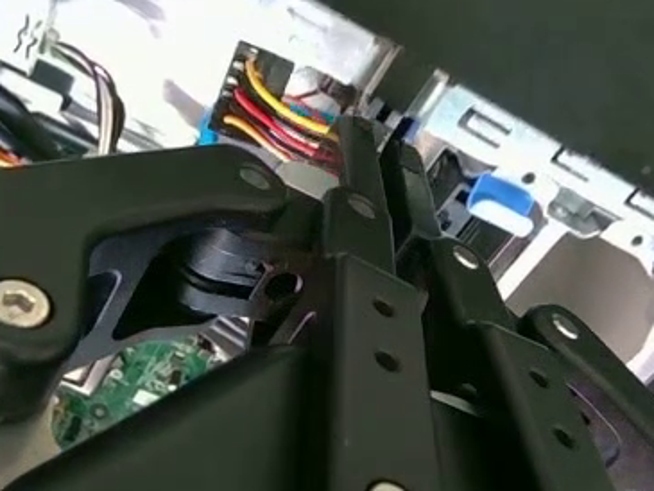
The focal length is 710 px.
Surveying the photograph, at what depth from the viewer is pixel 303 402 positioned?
81 mm

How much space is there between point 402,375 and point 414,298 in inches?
0.73

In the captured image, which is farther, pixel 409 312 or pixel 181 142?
pixel 181 142

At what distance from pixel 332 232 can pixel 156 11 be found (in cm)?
23.6

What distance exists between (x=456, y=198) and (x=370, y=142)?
0.044m

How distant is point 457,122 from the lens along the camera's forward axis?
15.6cm

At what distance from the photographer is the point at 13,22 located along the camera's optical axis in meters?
0.253

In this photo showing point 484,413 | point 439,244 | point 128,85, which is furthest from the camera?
point 128,85

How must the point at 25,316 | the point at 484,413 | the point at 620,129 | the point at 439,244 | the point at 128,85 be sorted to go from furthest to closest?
1. the point at 128,85
2. the point at 620,129
3. the point at 439,244
4. the point at 484,413
5. the point at 25,316

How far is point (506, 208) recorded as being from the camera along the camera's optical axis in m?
0.176

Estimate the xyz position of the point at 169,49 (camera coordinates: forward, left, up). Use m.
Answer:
(0.319, 0.072, 0.090)

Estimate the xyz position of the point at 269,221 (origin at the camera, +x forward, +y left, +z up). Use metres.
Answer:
(0.115, 0.009, 0.004)

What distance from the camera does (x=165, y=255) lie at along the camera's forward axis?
0.109 metres

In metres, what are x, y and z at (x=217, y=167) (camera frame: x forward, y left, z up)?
(0.110, 0.017, 0.012)

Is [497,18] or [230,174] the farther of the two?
[497,18]

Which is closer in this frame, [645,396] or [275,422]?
[275,422]

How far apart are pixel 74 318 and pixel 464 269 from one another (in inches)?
2.86

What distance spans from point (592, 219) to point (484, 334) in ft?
0.307

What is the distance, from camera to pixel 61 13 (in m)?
0.311

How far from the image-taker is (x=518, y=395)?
3.56 inches

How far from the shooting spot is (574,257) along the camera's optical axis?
0.903 feet

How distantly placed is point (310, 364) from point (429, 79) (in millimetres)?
85

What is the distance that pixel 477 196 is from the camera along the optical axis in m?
0.177
